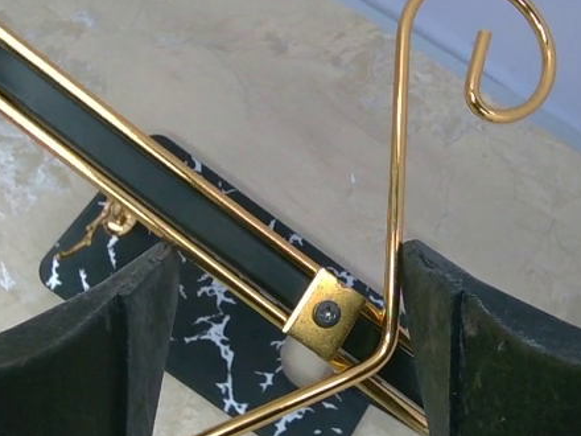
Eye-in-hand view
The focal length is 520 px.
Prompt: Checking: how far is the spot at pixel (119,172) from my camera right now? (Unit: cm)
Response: 13.4cm

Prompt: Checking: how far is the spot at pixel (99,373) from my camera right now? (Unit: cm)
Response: 9.1cm

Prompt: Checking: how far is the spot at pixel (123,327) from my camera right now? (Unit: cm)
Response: 10.1cm

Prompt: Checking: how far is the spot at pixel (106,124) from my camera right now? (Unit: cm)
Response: 13.6cm

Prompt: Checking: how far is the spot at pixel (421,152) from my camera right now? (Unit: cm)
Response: 46.9cm

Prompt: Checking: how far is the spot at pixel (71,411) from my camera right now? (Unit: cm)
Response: 7.9cm

